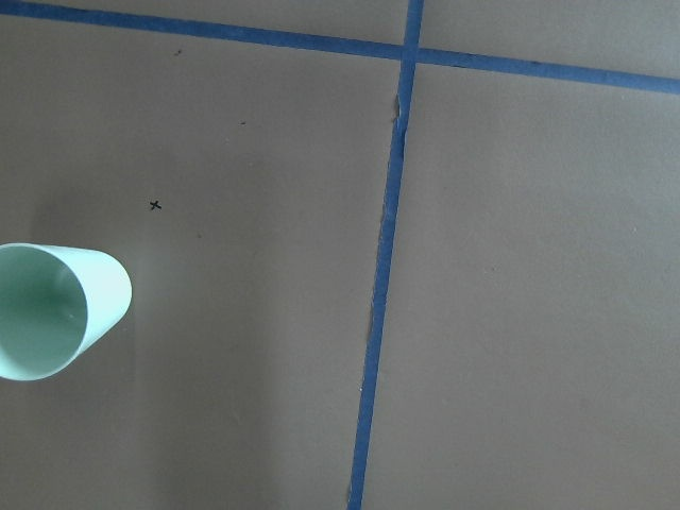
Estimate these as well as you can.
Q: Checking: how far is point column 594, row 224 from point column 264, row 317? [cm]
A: around 24.6 cm
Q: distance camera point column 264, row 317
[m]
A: around 0.353 m
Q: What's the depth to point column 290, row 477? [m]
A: around 0.362 m
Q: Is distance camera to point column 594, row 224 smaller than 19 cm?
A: no
